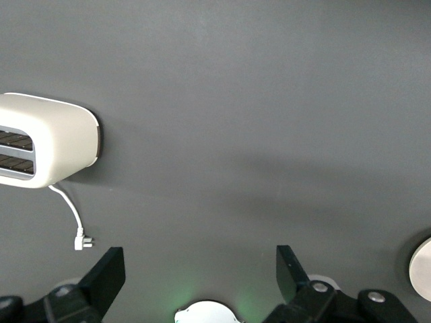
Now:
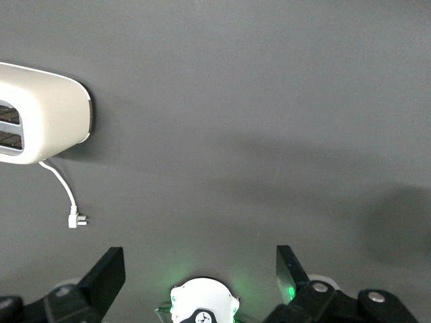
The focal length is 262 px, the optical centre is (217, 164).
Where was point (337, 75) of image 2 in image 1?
[333, 99]
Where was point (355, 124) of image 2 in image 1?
[353, 145]
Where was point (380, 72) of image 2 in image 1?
[374, 95]
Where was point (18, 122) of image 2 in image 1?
[31, 148]
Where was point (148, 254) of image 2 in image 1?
[152, 276]
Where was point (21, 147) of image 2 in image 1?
[32, 172]
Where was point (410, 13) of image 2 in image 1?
[399, 41]
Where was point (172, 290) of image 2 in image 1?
[176, 314]
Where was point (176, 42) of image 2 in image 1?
[179, 72]
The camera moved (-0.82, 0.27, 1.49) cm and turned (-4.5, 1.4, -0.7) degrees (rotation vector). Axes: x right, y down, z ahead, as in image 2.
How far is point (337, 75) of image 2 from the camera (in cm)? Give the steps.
Match in image 1: (333, 99)
Lens distortion: small
With the camera's turn undone = (333, 99) rotated by (4.5, -1.4, 0.7) degrees = (329, 79)
Disparity in x = 329 - 337 = -8 px, too small to triangulate
Estimated depth ≈ 48.1 cm
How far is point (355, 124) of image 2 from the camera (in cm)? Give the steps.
Match in image 1: (353, 145)
Lens distortion: small
With the camera's turn undone = (353, 145) rotated by (4.5, -1.4, 0.7) degrees = (346, 126)
Disparity in x = 346 - 355 = -9 px, too small to triangulate
Estimated depth ≈ 51.3 cm
